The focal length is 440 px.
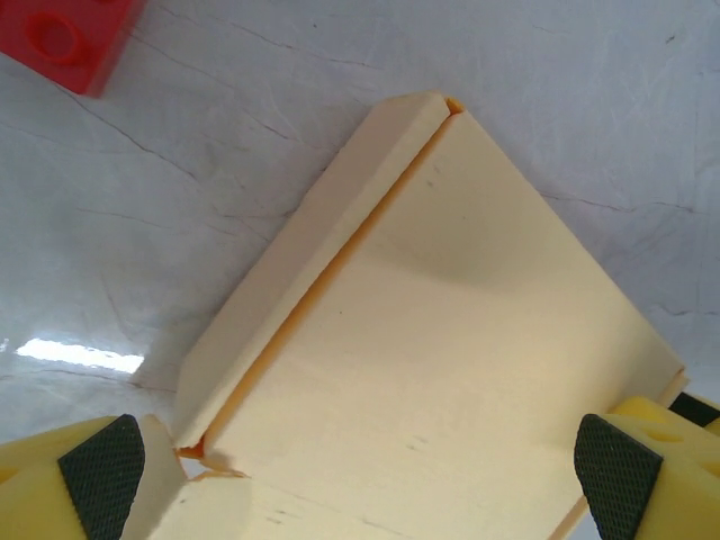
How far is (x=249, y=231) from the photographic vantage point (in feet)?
0.441

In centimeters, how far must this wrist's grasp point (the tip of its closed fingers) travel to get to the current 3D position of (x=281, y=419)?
2.0

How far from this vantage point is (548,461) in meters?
0.150

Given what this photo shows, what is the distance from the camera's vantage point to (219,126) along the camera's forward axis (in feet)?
0.403

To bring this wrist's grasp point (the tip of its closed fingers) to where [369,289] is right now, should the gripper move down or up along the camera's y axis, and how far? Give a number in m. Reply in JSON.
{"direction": "up", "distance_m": 0.031}

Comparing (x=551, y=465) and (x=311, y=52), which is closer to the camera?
(x=311, y=52)

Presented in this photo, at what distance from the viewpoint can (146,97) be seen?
4.52 inches

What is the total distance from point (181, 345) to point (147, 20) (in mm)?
91

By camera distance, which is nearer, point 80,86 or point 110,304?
point 80,86

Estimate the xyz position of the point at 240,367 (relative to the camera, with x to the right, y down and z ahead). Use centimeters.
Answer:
(-2.5, 2.2, 9.9)

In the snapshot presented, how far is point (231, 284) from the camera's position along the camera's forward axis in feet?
0.451

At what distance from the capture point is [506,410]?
0.133m

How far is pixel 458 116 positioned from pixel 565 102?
85mm

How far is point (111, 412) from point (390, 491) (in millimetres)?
89

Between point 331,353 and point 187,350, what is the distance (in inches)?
2.36

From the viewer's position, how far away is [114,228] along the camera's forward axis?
0.122 metres

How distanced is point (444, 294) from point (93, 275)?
97 mm

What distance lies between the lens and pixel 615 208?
0.183 meters

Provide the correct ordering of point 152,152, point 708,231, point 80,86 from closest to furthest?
point 80,86 < point 152,152 < point 708,231

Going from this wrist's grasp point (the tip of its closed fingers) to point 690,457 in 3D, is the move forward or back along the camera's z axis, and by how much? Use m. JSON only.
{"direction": "back", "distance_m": 0.024}

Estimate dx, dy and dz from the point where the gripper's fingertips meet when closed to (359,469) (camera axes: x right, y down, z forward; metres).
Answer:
(0.001, 0.017, 0.024)

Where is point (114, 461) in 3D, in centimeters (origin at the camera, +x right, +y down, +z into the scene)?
(-4.5, 3.6, 8.3)

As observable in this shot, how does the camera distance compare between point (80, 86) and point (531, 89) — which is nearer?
point (80, 86)

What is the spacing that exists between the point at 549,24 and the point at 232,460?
0.164 m

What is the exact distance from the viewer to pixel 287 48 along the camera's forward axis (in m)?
0.123

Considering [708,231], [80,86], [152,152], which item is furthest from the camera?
[708,231]

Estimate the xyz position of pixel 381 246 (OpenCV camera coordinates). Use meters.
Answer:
(0.006, -0.005, 0.099)
